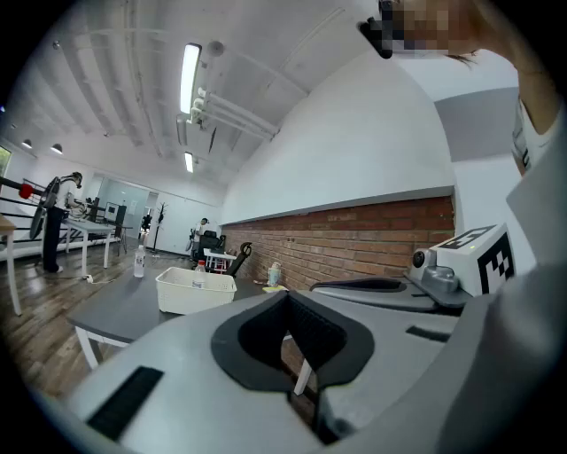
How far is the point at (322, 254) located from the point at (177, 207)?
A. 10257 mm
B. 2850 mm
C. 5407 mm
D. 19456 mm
C
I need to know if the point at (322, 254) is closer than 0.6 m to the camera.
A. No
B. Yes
A
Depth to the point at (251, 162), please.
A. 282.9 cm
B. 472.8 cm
A
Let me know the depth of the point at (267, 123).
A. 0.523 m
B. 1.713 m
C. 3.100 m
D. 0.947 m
B
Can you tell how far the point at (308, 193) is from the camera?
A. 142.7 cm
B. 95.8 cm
B
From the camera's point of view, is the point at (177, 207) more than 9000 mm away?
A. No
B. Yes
A
